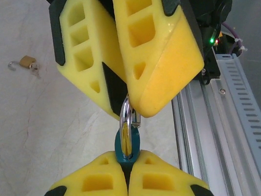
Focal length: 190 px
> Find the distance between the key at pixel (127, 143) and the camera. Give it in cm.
approximately 7.7 centimetres
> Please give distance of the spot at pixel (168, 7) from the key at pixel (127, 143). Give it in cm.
approximately 5.2 centimetres
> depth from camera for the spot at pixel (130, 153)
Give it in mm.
approximately 79 millimetres
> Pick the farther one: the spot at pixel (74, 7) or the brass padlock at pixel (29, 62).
the brass padlock at pixel (29, 62)
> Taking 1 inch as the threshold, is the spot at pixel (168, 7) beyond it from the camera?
yep
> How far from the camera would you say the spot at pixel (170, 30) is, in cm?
approximately 6.4 centimetres
